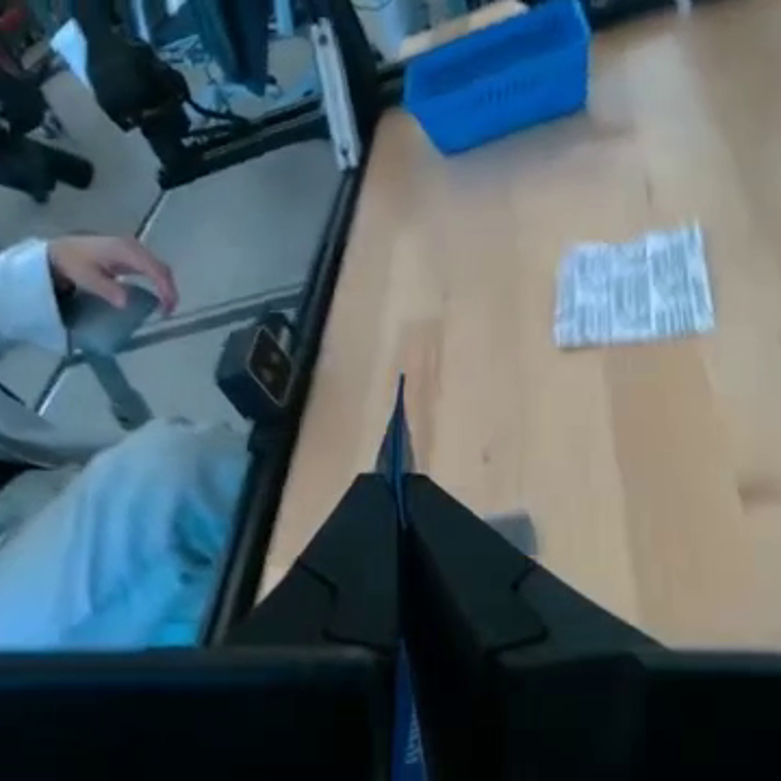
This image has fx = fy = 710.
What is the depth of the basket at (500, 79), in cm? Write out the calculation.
Physical size ≈ 14.5 cm
Edges: (410, 110), (589, 48)
Apparent size = sqrt((589 - 410)^2 + (110 - 48)^2) = 189 px
Depth = focal length * physical size / apparent size = 710 * 14.5 / 189 = 54.5 cm
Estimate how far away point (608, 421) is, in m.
0.36
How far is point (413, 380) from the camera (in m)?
0.44
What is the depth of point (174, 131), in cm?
84.3
